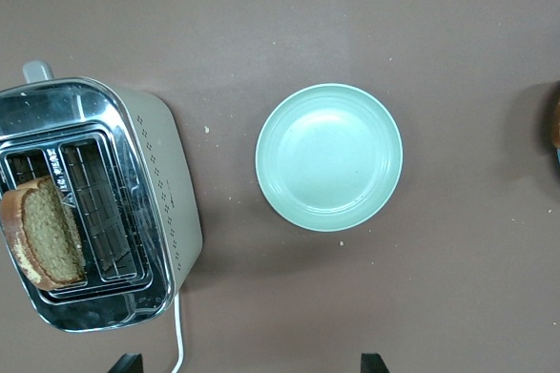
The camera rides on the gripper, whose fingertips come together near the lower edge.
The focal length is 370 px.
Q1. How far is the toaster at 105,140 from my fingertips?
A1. ~0.264 m.

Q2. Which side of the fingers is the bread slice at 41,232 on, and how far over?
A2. Left 0.207 m.

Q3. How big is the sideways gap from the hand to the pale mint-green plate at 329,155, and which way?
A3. Right 0.083 m.

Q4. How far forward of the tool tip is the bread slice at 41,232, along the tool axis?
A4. ~0.177 m.

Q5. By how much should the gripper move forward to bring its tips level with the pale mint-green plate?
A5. ~0.365 m.

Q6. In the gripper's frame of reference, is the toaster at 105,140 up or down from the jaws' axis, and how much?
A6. Up 0.121 m.

